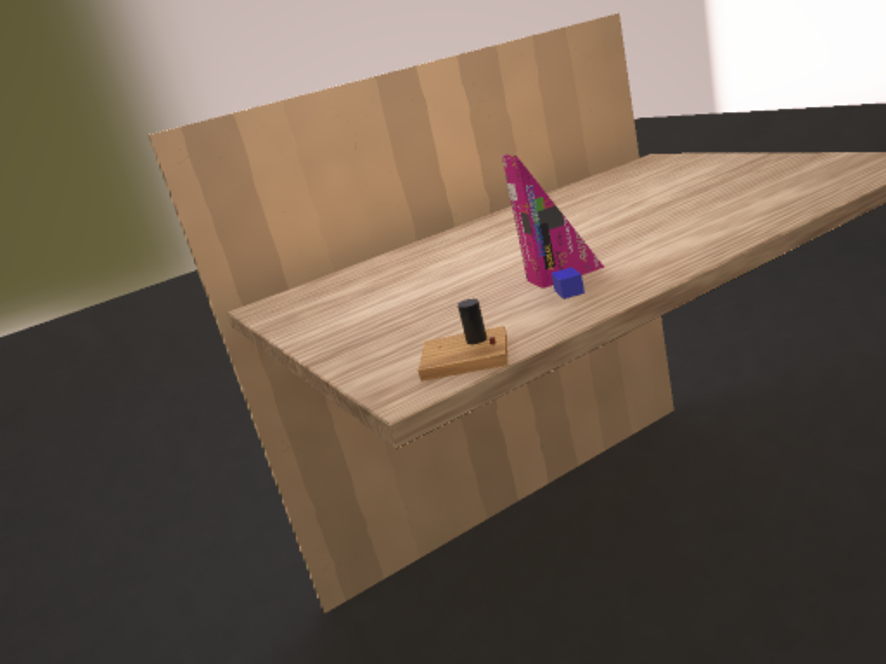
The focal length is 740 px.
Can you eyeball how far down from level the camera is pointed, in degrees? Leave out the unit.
20
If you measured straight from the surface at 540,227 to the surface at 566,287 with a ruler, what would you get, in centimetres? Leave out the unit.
9
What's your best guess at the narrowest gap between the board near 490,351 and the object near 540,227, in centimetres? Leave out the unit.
15
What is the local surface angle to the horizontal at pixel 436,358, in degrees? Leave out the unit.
1
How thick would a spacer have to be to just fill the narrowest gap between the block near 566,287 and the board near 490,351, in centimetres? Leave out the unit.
11
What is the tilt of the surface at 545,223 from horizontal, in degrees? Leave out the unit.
90
